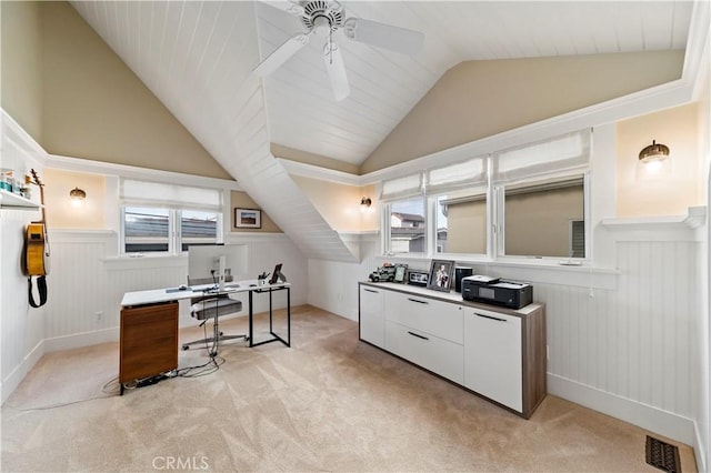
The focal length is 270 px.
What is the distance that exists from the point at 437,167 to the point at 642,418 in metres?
2.73

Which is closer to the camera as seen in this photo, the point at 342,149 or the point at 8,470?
the point at 8,470

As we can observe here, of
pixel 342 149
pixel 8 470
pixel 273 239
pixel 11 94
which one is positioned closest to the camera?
pixel 8 470

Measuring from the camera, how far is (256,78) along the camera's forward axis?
240cm

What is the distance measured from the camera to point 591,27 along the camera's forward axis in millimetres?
1844

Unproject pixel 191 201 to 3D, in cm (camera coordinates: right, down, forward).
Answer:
(-249, -53, 418)

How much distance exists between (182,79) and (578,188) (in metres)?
4.09

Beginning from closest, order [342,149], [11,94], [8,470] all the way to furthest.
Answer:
[8,470]
[11,94]
[342,149]

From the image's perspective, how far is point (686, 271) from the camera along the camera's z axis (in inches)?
69.8

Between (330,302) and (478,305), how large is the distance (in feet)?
10.00

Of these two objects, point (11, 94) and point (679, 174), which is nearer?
point (679, 174)

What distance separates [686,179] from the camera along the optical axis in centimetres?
180

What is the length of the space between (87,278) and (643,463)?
537 cm

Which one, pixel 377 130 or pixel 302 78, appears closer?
pixel 302 78

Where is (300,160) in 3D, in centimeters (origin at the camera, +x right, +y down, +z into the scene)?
(-71, -98, 353)

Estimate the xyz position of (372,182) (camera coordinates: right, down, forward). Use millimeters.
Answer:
(259, -811, 4129)

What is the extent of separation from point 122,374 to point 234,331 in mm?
1633

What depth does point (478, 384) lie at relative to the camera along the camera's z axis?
90.7 inches

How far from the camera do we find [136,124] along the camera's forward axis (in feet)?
12.3

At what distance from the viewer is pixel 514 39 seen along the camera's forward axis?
2246mm

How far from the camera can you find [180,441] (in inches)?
70.8

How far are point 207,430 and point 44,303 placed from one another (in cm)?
251

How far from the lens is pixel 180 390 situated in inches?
94.2
